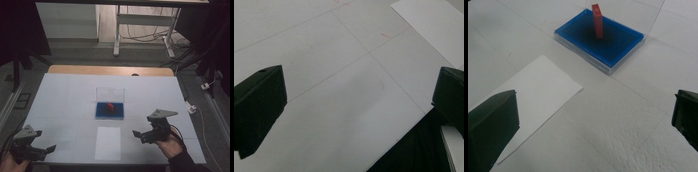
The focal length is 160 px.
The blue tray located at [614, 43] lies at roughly 9.8 inches from the camera.
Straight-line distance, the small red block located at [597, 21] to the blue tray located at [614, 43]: 1.7 inches.
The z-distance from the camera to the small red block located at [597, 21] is 9.1 inches.
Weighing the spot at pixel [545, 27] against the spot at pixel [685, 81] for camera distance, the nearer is the spot at pixel [685, 81].
